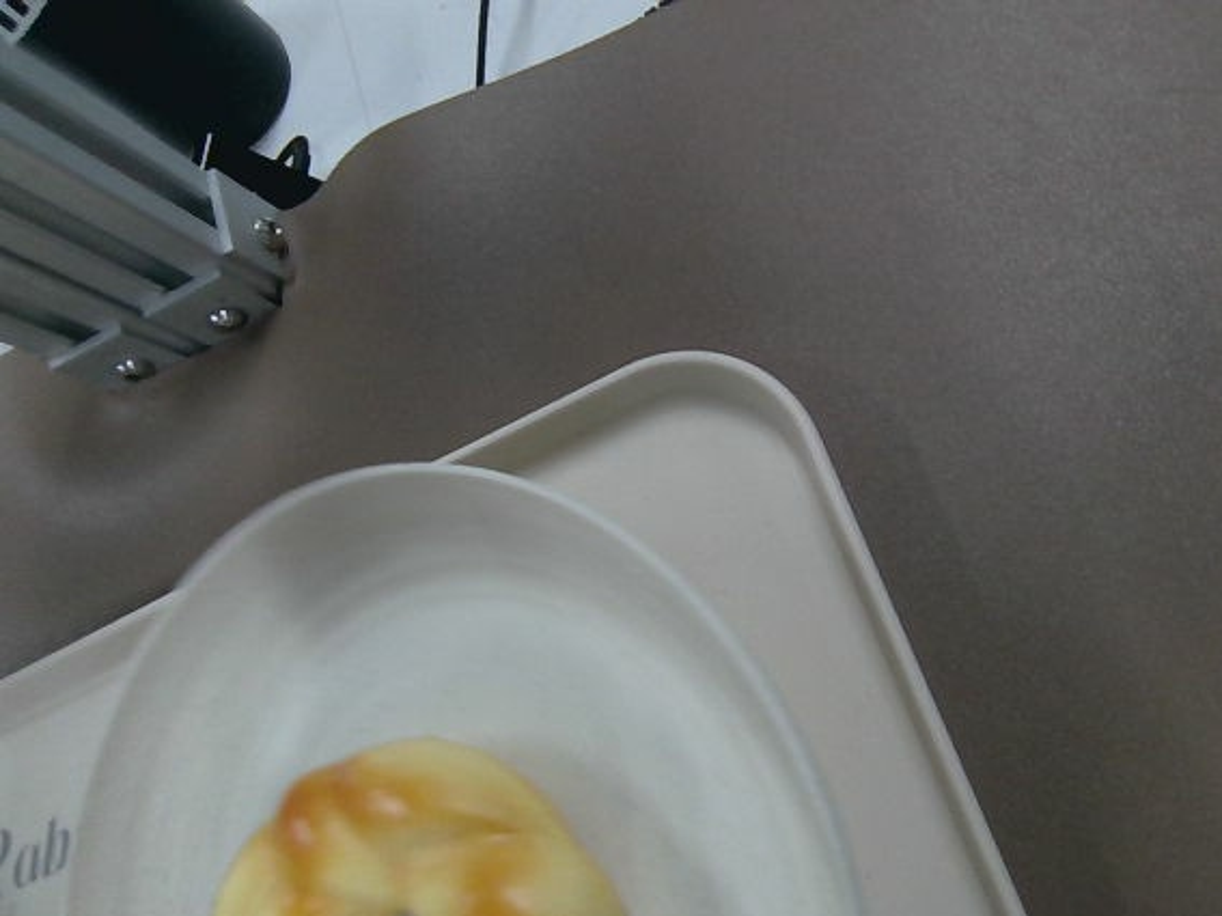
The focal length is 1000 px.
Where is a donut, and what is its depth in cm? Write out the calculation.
Location: (427, 830)
Edges: (223, 886), (611, 886)
Span in pixels = 611 - 223 = 388 px
Real span ≈ 7.3 cm
Distance = focal length × real span / span in pixels = 1000 × 7.3 / 388 = 18.8 cm
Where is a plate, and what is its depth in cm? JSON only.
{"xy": [462, 604], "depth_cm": 21.8}
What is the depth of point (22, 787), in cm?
27.6
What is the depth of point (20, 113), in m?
0.213
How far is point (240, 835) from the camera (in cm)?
22.0
